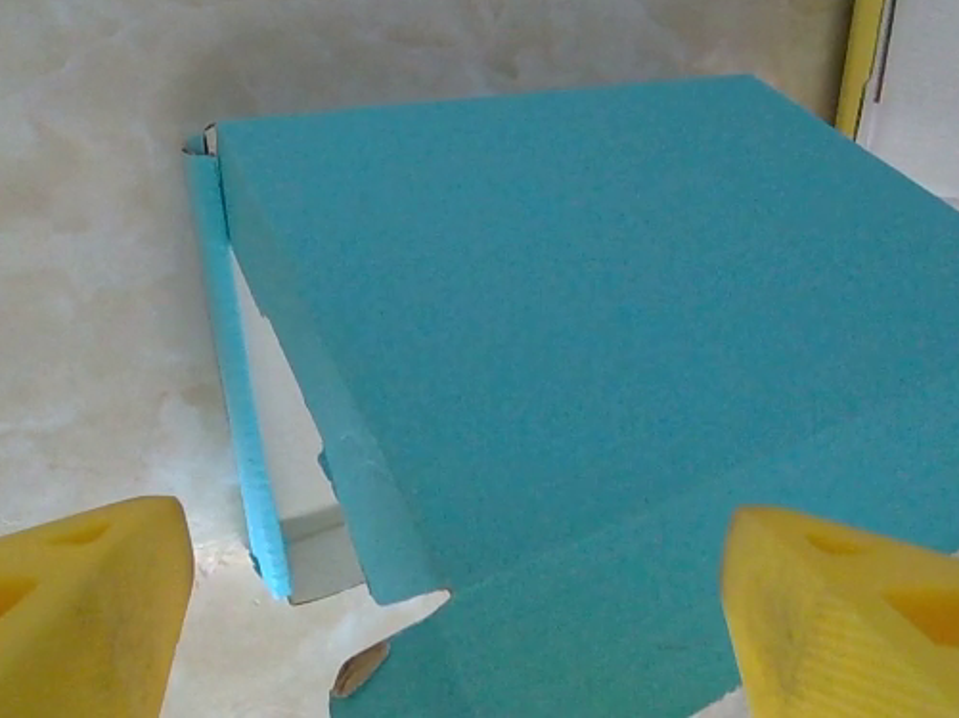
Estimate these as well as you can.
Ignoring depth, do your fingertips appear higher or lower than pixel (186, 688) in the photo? The fingertips are higher in the photo.
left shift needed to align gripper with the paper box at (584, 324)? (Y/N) N
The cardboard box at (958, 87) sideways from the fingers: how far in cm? Compared with the fingertips, the cardboard box at (958, 87) sits off to the side by 26.0 centimetres to the right.
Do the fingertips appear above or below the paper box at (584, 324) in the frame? The fingertips appear below the paper box at (584, 324) in the frame.
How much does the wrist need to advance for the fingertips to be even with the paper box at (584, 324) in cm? In the gripper's forward direction, the gap from the tips to the paper box at (584, 324) measures 6.5 centimetres.
